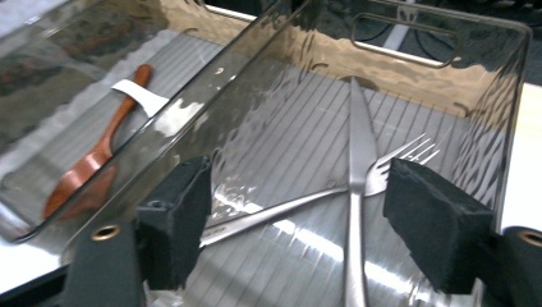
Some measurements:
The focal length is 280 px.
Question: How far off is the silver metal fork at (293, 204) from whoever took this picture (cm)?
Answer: 19.8 cm

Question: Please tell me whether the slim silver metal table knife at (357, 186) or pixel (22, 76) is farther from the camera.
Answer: pixel (22, 76)

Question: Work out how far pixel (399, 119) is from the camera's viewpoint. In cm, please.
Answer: 23.7 cm

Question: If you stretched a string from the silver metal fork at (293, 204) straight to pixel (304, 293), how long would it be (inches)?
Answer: 2.3 in

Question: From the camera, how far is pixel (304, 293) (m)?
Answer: 0.168 m

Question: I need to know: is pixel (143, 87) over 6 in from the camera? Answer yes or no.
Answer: yes

